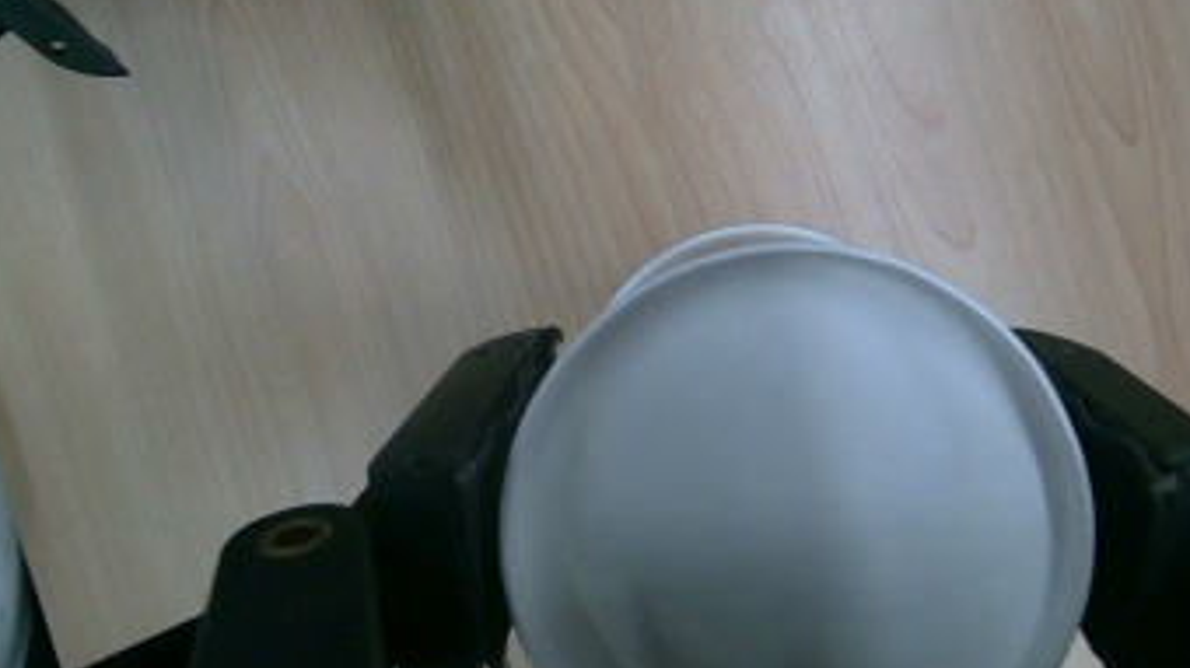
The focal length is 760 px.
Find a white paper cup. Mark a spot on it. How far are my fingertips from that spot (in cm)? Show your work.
Where the fingertips would meet: pixel (772, 400), depth ≈ 11.2 cm
White paper cup: pixel (799, 491), depth ≈ 7.3 cm
Forward = object depth − fingertip depth = 7.3 − 11.2 = -3.9 cm
Right of the fingertips ≈ 0.0 cm
Down from the fingertips ≈ 0.6 cm
Total distance = √(forward² + right² + down²) = √((-3.9)² + 0.0² + 0.6²) = 3.9 cm
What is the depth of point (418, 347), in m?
0.261
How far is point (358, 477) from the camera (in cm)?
26.3
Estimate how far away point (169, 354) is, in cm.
26.3
